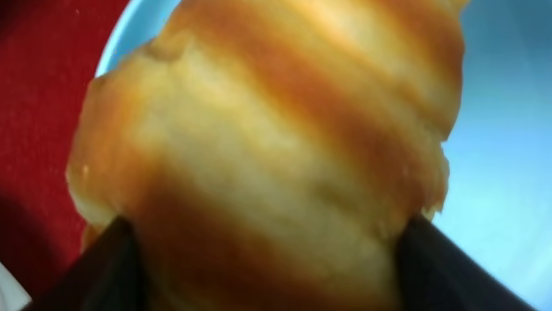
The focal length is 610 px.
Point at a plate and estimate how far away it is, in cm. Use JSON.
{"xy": [504, 212], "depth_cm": 25.5}
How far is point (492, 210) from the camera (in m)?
0.255
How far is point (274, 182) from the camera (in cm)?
9.7
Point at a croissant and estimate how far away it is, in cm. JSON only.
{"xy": [263, 141], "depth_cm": 9.8}
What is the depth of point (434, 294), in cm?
9.0
